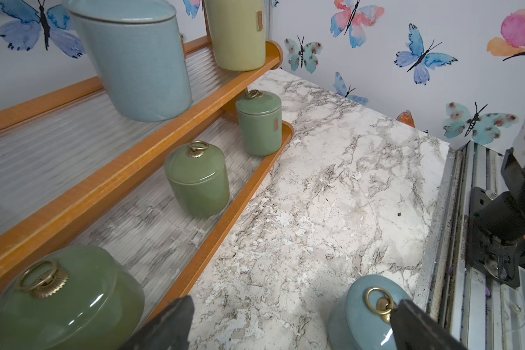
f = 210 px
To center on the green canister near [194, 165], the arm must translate left.
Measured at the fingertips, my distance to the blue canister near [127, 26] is 8.6 in.
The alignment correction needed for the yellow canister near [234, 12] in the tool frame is 2.7 in left and 5.9 in up.
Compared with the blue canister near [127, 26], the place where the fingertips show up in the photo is lower.
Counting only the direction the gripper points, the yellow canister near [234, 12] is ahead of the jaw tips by 10.1 in.
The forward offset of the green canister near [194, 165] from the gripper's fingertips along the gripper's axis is 7.2 in.
